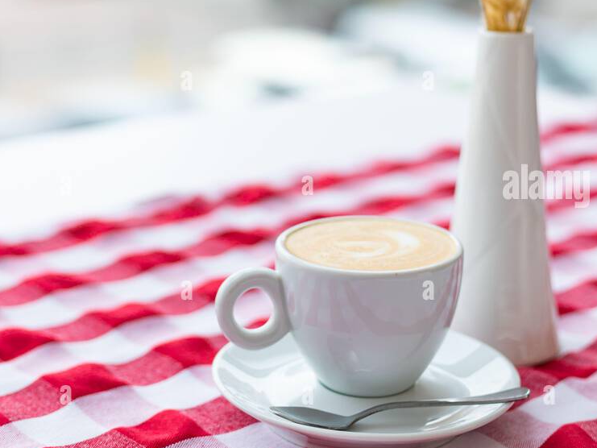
Can you tell if the latte art swirl is more than 50 cm away from the camera? -> yes
I need to know: is the white ceramic vase over 210 cm from the camera? -> no
Does the gap between the lens and the white coffee cup exceed 200 cm? -> no
Estimate the distance between the camera and the point at [379, 414]. [cm] Leave out the unit. -> 82.6
Calculate the distance from the white saucer @ [382, 428] to the latte art swirl @ [370, 244]. [cm] Leave out the unit. -> 9.5
How far does the camera sit from the white saucer (cm)? Leave out the unit. -> 81.2
How far is it from the white ceramic vase @ [505, 207] over to the white coffee cup @ [350, 316] (cm)? Leave out the unit. -> 14.7
Please tell me the depth of the point at [180, 415] as seen from the camera. [cm] Leave out the unit. -> 85.1
